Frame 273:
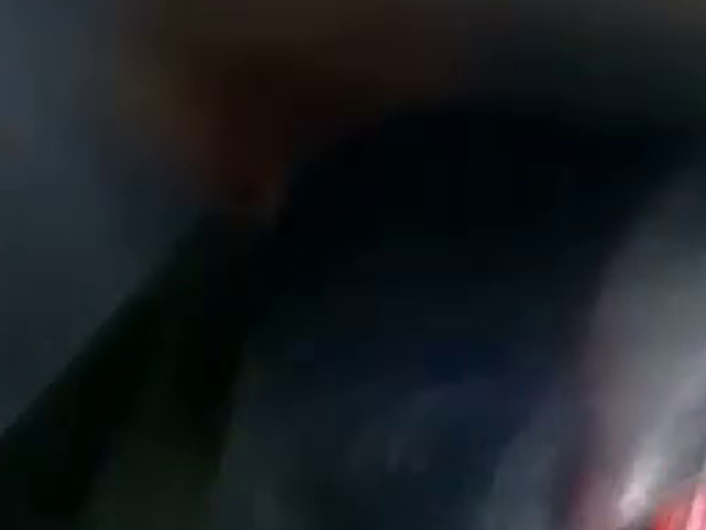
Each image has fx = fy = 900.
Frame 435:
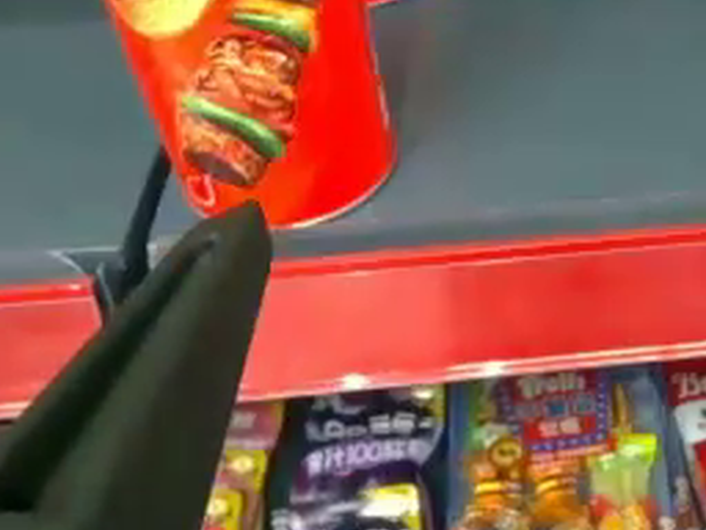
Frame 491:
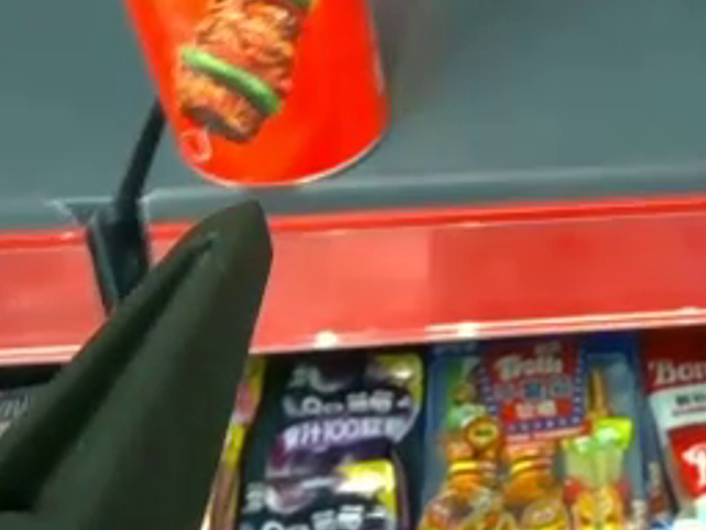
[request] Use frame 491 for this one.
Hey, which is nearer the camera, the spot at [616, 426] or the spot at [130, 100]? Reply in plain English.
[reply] Between the spot at [130, 100] and the spot at [616, 426], the nearer to the camera turns out to be the spot at [130, 100].
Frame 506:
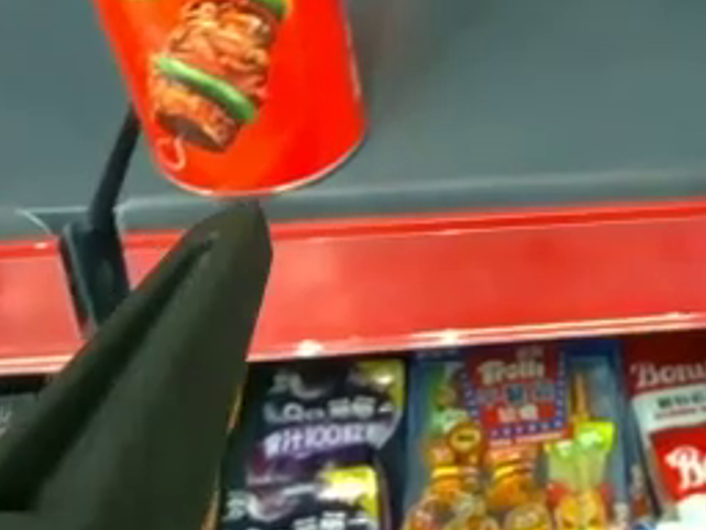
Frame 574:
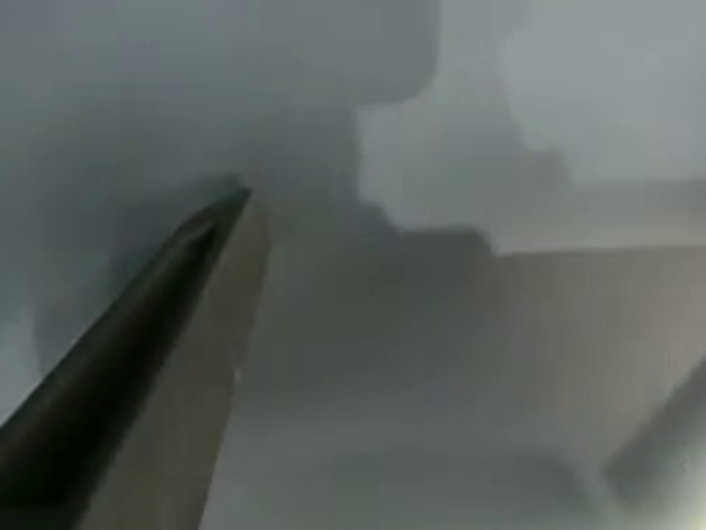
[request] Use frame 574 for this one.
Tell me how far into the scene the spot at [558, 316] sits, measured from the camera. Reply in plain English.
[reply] Along the camera's viewing axis, the spot at [558, 316] is 12.6 cm out.
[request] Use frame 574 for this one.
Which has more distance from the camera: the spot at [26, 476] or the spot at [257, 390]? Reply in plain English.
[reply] Checking the spot at [257, 390] against the spot at [26, 476], the farther from the camera turns out to be the spot at [257, 390].
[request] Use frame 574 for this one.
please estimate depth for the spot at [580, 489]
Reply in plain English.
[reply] From the lens, the spot at [580, 489] is about 12.5 cm away.
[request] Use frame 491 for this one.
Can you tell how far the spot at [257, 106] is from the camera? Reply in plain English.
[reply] The spot at [257, 106] lies at roughly 25.7 cm from the camera.
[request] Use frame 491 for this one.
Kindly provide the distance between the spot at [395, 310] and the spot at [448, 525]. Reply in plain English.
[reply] The straight-line distance between the spot at [395, 310] and the spot at [448, 525] is 36.2 cm.
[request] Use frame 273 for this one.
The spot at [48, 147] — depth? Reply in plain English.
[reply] The spot at [48, 147] appears at a camera distance of 26.0 cm.
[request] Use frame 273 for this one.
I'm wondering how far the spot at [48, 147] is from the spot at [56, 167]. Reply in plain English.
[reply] A straight line from the spot at [56, 167] to the spot at [48, 147] would be 0.7 cm long.
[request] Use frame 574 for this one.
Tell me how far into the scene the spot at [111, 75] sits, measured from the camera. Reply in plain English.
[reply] The camera is separated from the spot at [111, 75] by 13.1 cm.
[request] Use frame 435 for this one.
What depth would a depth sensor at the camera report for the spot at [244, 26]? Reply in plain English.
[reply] The scene depth at the spot at [244, 26] is 22.8 cm.
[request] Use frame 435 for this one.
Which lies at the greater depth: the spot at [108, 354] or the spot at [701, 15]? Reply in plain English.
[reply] For the spot at [108, 354] versus the spot at [701, 15], the deeper object is the spot at [701, 15].
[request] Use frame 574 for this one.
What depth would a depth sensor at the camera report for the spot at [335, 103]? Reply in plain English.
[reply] The distance from the camera to the spot at [335, 103] is 12.9 cm.
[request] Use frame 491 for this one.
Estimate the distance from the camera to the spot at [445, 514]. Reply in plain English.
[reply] The spot at [445, 514] sits 59.6 cm from the camera.
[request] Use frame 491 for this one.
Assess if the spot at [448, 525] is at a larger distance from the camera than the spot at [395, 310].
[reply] yep
